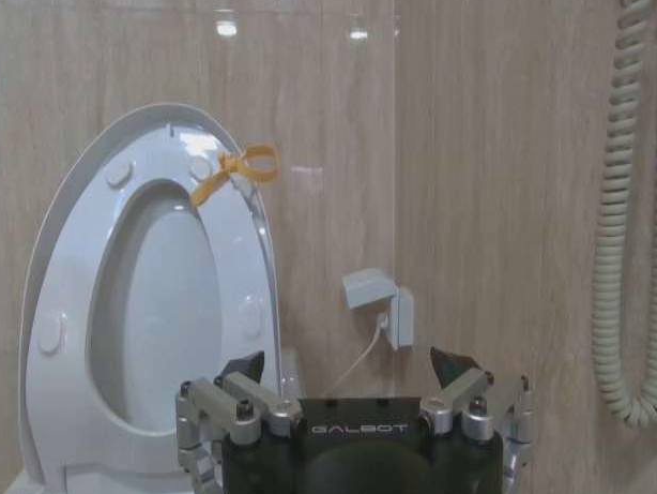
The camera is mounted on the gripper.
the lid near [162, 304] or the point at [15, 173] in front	The lid near [162, 304]
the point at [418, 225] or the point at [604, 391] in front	The point at [604, 391]
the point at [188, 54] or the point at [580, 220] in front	The point at [580, 220]
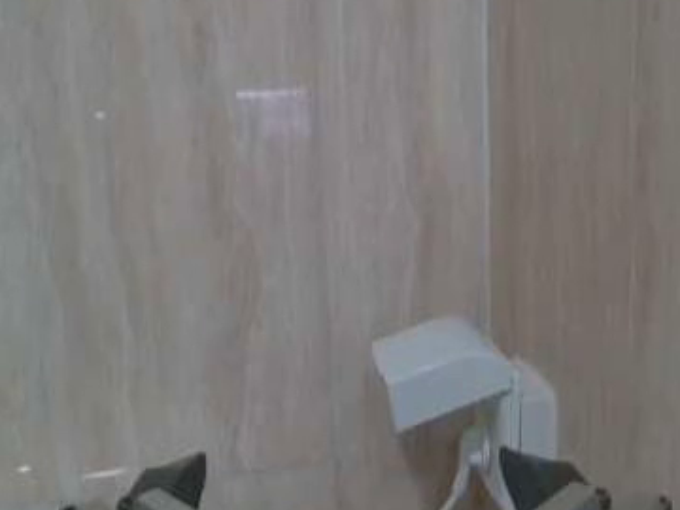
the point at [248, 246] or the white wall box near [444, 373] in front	The white wall box near [444, 373]
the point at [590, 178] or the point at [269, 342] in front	The point at [590, 178]
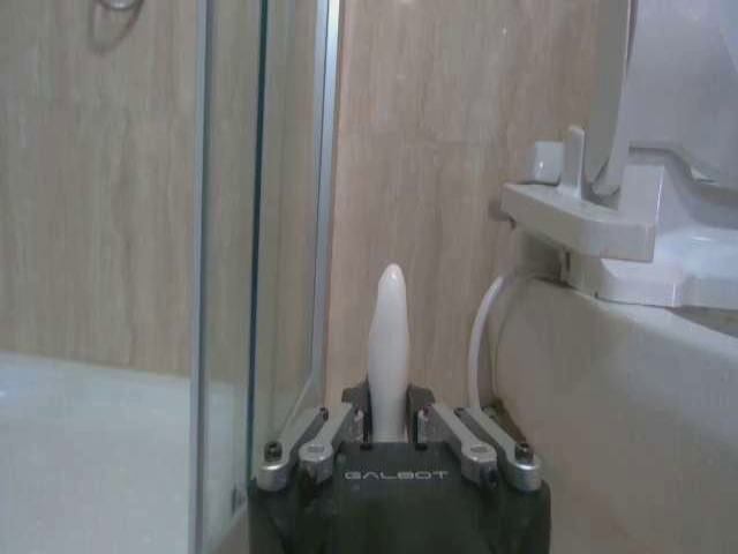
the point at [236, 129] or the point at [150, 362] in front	The point at [236, 129]
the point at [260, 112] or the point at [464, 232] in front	The point at [260, 112]
